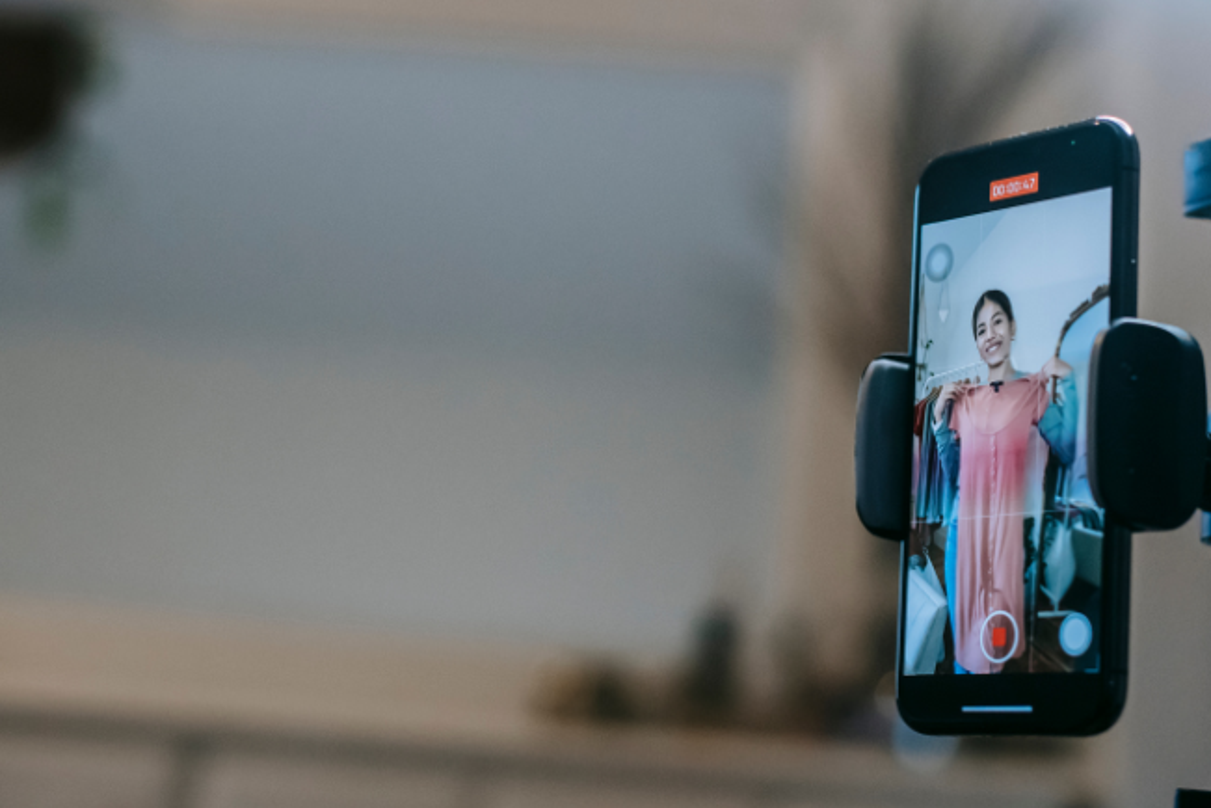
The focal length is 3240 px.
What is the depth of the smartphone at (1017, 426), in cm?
76.0
